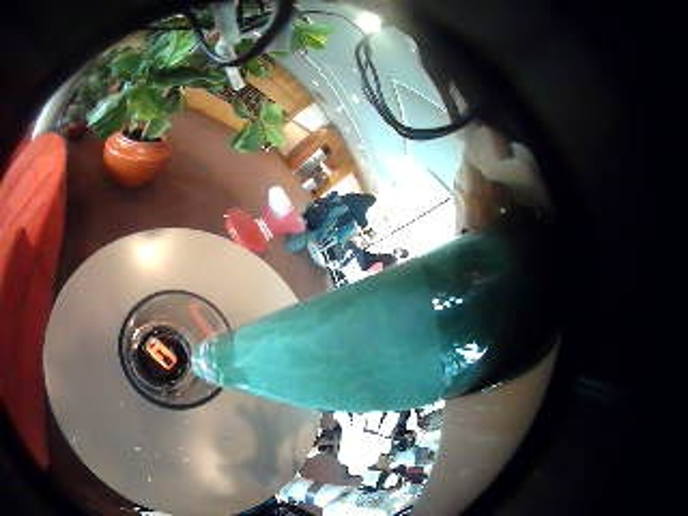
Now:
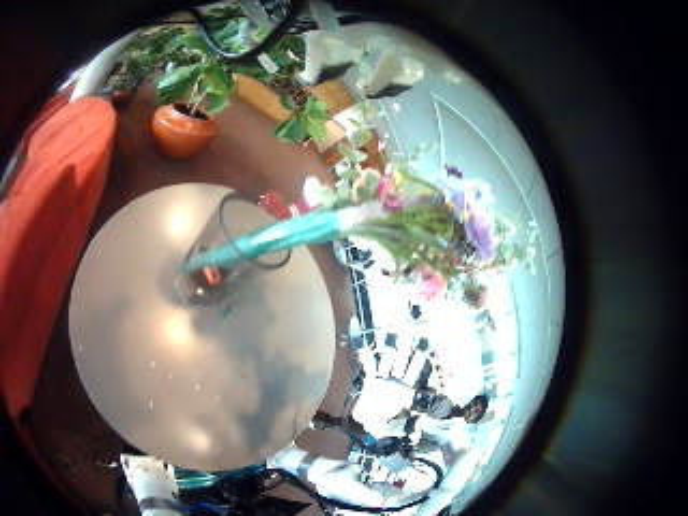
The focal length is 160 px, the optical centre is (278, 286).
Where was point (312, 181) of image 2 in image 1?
[278, 192]
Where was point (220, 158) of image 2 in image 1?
[179, 179]
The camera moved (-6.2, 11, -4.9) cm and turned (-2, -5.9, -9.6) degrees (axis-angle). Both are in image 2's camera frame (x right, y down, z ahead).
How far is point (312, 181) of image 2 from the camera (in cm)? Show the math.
In image 1: (278, 192)
Lens distortion: too large to triangulate
Depth ≈ 133.2 cm
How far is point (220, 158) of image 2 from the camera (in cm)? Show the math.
In image 1: (179, 179)
Lens distortion: too large to triangulate
Depth ≈ 164.2 cm
